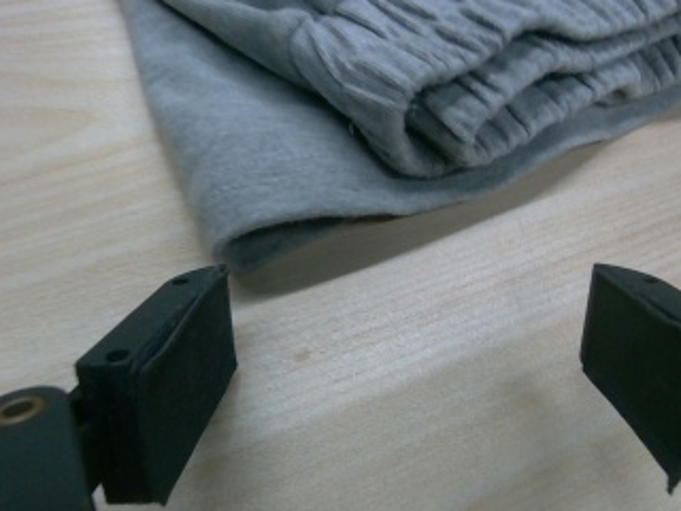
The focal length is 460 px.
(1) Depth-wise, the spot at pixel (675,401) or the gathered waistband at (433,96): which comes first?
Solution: spot at pixel (675,401)
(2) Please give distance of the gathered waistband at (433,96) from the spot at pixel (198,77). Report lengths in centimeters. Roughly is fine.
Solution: 6
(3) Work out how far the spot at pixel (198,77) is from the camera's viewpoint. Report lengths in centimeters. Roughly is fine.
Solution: 11
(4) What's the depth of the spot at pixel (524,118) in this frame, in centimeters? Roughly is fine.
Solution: 12
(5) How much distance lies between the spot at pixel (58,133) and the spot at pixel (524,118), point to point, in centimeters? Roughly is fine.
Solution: 13
